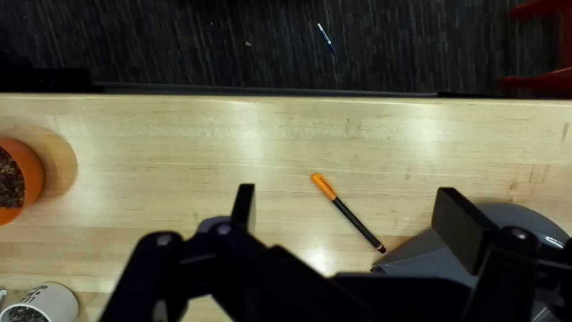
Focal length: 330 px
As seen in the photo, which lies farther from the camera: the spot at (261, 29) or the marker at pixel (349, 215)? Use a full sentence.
When the spot at (261, 29) and the marker at pixel (349, 215) are compared by camera distance, the farther is the spot at (261, 29).
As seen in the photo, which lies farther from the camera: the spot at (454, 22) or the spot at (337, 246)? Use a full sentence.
When the spot at (454, 22) and the spot at (337, 246) are compared by camera distance, the farther is the spot at (454, 22).
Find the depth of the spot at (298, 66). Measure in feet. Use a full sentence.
In camera coordinates, the spot at (298, 66) has a depth of 4.0 ft.
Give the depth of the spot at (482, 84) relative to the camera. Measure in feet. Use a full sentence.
In camera coordinates, the spot at (482, 84) has a depth of 4.0 ft.
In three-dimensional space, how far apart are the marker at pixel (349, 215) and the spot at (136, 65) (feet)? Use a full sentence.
In the real scene, the marker at pixel (349, 215) and the spot at (136, 65) are separated by 3.7 ft, point to point.
